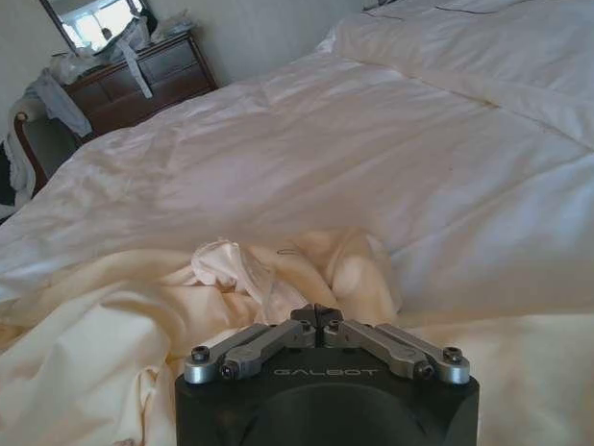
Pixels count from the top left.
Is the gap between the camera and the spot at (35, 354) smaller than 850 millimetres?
yes
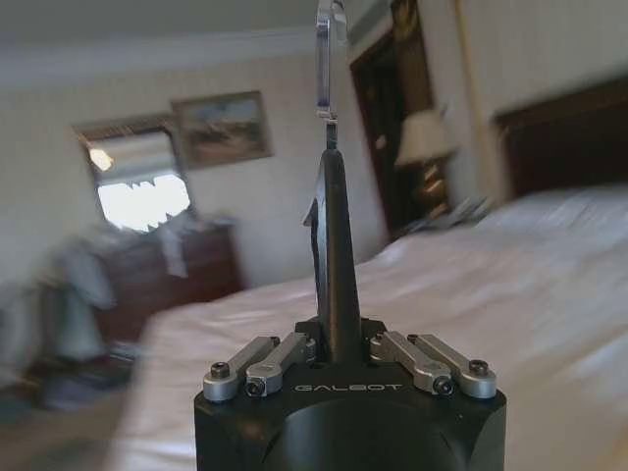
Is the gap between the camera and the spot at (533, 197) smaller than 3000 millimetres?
yes
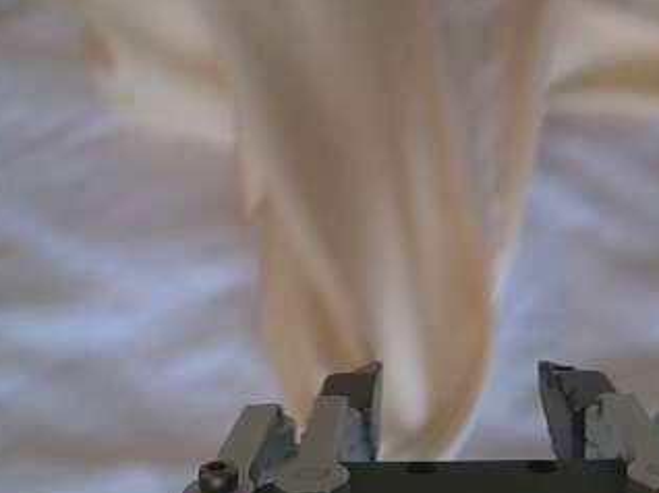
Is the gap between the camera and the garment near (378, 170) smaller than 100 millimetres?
no
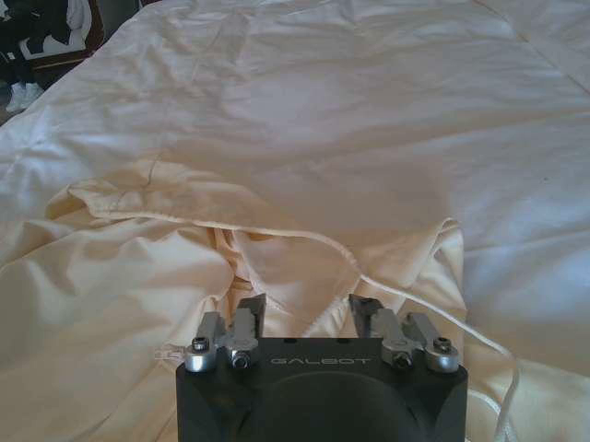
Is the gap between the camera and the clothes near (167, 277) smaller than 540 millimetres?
yes
